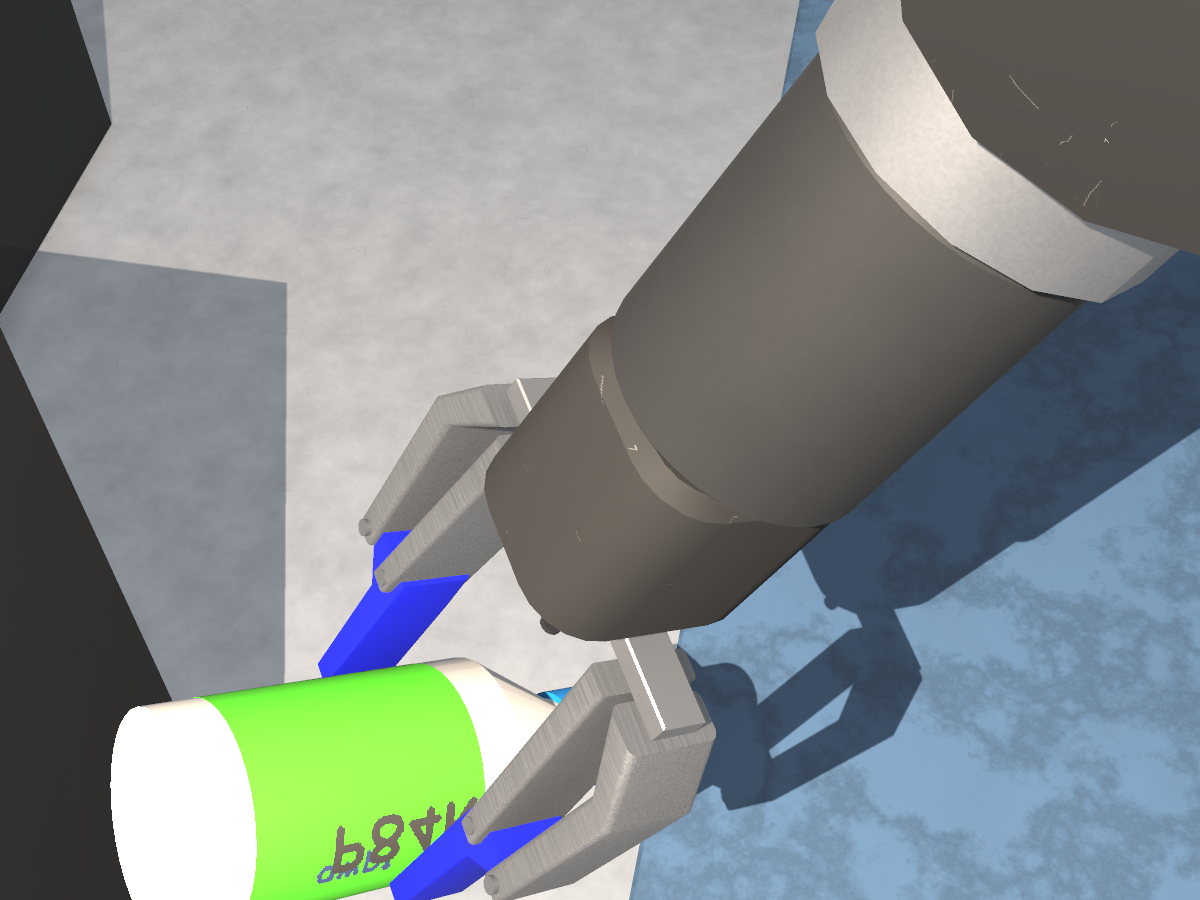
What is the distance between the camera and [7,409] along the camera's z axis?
3.023 ft

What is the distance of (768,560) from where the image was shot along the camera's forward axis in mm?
322

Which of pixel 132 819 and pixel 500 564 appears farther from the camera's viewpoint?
pixel 500 564

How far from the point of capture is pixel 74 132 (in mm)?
2316

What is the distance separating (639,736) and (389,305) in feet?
6.213

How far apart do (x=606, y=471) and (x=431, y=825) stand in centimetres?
15.4

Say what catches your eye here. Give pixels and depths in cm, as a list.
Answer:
- bottle [310,779]: 39.2 cm

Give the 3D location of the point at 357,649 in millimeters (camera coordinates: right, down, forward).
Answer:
(-66, 54, 428)

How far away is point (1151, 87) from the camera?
201mm

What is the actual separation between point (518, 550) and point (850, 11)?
13.3cm

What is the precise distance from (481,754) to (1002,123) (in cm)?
25.6

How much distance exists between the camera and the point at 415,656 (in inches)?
72.07

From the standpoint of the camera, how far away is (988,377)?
10.46 inches

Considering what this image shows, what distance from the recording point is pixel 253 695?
1.334 ft

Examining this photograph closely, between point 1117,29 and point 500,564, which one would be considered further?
point 500,564

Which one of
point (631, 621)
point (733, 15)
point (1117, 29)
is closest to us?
point (1117, 29)

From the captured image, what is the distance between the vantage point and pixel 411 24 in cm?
257.6

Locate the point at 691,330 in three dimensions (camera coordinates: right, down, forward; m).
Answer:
(0.016, -0.021, 0.275)
